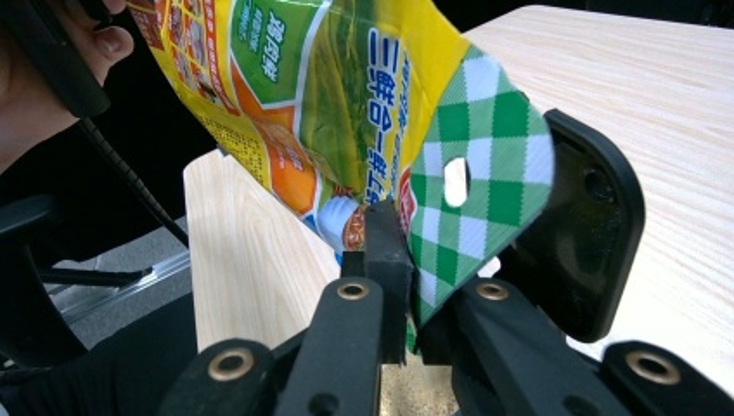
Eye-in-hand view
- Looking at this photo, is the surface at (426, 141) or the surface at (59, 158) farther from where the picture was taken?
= surface at (59, 158)
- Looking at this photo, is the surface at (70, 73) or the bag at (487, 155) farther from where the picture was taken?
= surface at (70, 73)
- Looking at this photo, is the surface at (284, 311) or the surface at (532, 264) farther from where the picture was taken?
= surface at (284, 311)
